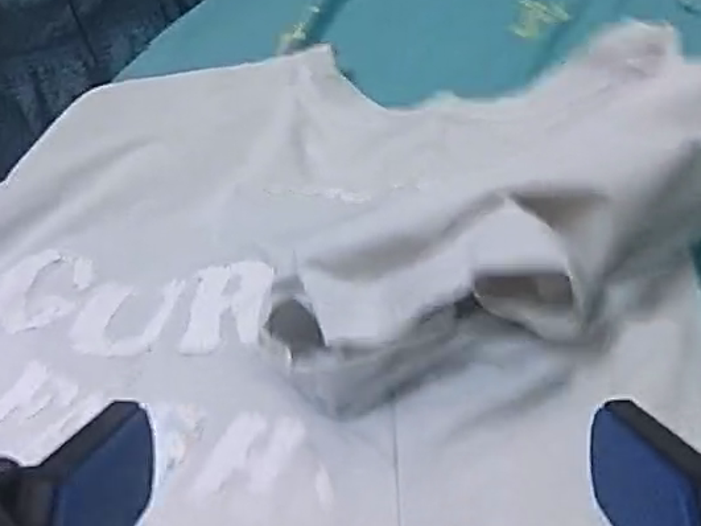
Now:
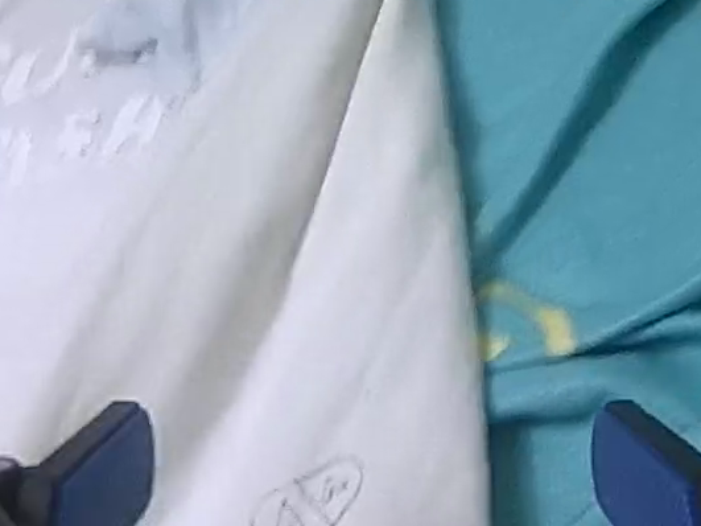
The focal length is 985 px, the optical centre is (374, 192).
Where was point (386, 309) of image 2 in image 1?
out of view
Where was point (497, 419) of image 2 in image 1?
out of view
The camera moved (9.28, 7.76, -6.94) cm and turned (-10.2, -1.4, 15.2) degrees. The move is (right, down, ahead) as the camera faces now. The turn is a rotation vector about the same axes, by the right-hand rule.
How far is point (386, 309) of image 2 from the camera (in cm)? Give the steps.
Match in image 1: out of view, so can't triangulate
Depth ≈ 28.8 cm
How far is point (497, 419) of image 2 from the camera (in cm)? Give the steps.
Match in image 1: out of view, so can't triangulate
Depth ≈ 25.9 cm
